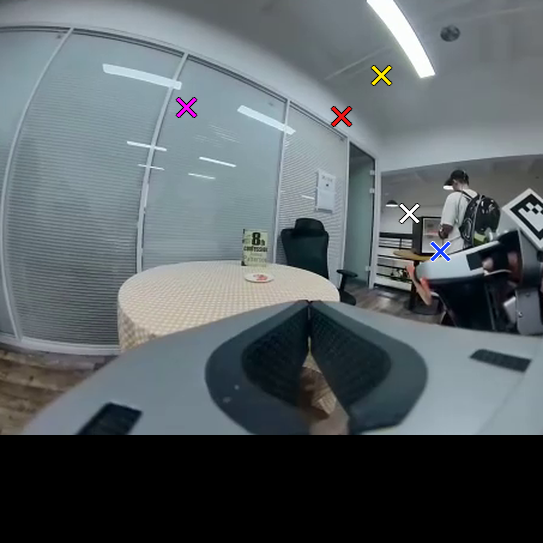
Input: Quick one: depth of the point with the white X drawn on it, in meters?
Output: Approximately 3.39 m.
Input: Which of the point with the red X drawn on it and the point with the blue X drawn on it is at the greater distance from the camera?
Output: The point with the red X drawn on it.
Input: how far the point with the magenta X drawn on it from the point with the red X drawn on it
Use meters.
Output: Approximately 2.00 m.
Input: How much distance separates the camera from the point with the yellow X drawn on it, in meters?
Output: Approximately 1.92 m.
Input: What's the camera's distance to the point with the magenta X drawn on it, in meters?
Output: Approximately 1.24 m.
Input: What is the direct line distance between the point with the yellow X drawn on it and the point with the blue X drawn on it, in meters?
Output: Approximately 2.60 m.
